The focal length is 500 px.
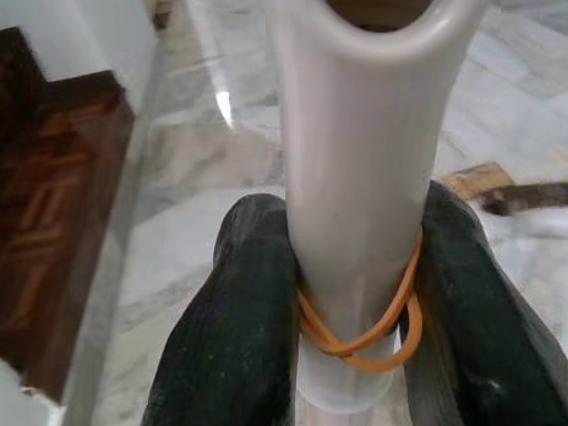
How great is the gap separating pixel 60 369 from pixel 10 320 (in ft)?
0.406

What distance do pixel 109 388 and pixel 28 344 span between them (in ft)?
0.632

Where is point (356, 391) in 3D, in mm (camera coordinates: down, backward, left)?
(36, -104, -15)

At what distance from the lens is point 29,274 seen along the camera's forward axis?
969 millimetres

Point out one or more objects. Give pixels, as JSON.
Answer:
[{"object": "orange rubber band", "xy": [376, 329]}, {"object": "broom handle", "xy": [365, 142]}]

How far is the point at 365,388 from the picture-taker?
104 millimetres

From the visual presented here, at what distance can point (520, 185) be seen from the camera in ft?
3.473

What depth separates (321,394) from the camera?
0.338ft

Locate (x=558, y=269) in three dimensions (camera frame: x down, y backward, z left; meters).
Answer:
(0.109, -0.942, -0.528)

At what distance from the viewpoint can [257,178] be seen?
1342mm

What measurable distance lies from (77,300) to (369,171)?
1018mm

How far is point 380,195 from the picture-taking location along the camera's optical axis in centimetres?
6.5

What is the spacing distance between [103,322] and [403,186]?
109.2 cm

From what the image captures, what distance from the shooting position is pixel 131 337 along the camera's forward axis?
41.68 inches

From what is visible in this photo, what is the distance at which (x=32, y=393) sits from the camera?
82.0cm
